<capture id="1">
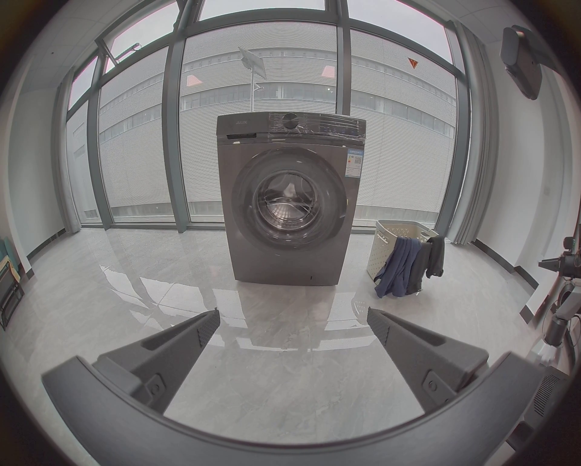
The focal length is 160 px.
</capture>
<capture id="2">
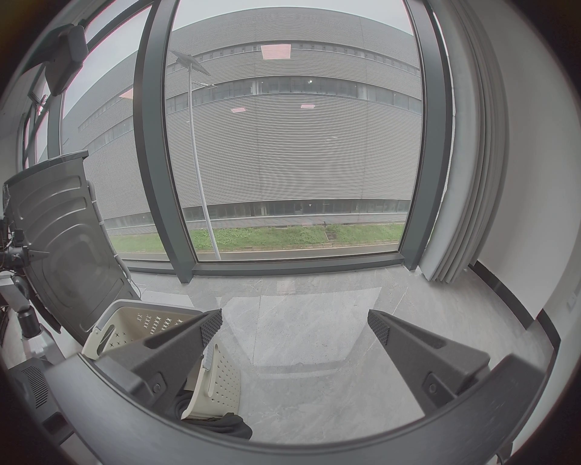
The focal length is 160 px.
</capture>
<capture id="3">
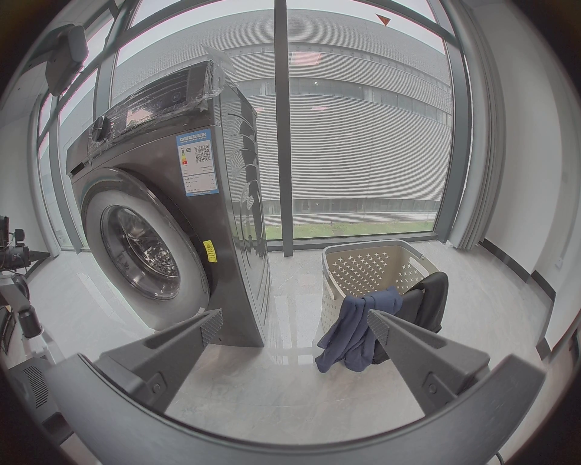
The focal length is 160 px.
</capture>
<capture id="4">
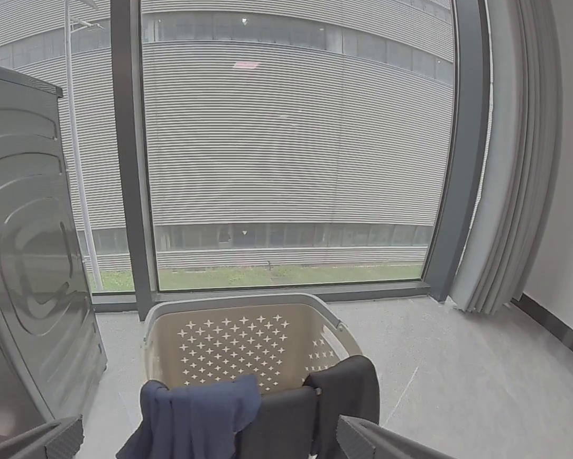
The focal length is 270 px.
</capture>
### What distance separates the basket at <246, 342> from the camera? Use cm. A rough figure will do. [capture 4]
60

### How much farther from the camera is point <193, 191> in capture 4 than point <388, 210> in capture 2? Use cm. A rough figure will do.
17

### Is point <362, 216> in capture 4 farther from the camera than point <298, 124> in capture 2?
Yes.

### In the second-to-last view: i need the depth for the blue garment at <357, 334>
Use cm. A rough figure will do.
34

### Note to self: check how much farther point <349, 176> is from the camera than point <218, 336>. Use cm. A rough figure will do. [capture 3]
52

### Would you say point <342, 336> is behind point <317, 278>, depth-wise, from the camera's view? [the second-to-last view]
No.

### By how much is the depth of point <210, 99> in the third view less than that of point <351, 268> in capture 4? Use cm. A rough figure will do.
121

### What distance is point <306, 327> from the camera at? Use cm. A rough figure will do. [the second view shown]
62

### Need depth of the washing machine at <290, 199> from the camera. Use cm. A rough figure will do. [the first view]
65

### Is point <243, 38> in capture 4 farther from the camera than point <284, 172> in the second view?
Yes.

